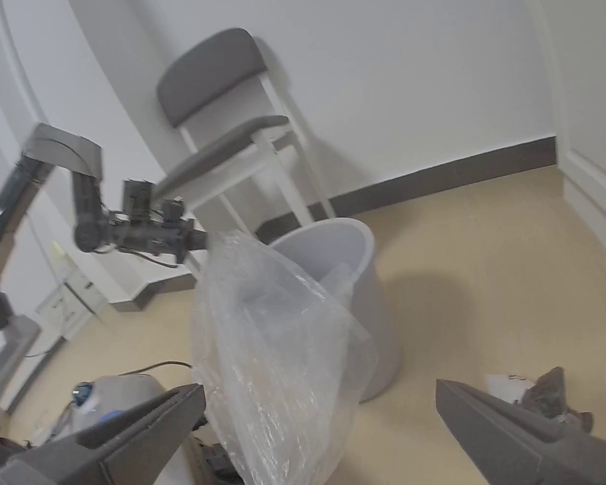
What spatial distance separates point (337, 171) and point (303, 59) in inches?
15.44

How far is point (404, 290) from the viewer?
51.6 centimetres

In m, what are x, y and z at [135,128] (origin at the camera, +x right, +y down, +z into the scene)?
(-0.545, -0.377, 0.701)

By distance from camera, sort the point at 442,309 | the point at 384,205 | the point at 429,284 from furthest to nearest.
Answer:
the point at 384,205 → the point at 429,284 → the point at 442,309

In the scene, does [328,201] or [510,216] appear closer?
[510,216]

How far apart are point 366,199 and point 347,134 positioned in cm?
23.9

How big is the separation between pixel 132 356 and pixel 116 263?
0.68 metres

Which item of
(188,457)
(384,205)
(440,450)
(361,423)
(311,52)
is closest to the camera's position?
(188,457)

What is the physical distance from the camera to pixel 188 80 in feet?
2.37

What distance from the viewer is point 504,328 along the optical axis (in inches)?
12.75

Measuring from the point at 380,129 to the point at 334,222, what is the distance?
1.700ft

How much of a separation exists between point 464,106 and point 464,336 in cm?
64.7

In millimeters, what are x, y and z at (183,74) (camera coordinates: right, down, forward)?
(-400, -564, 712)

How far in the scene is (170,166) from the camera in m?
0.80

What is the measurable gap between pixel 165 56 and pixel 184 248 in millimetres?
882

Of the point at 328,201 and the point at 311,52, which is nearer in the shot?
the point at 311,52

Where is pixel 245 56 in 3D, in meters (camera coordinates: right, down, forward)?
(-0.181, -0.576, 0.674)

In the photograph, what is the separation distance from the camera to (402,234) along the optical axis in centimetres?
69.4

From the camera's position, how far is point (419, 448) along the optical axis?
252mm

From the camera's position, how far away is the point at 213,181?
0.52m

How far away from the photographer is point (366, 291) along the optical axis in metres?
0.27

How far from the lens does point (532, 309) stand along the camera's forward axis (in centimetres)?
31.7

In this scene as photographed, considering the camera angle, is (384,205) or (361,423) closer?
(361,423)
